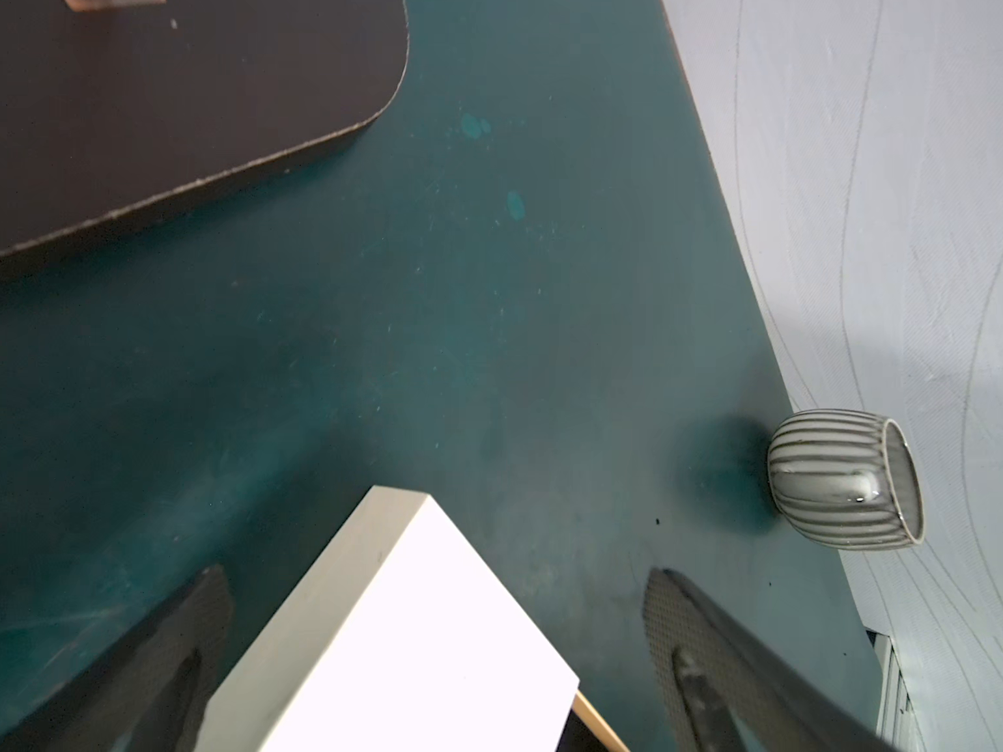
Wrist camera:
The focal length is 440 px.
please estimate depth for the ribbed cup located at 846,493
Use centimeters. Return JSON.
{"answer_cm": 29.8}
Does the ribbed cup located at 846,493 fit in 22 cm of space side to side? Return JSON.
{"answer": true}
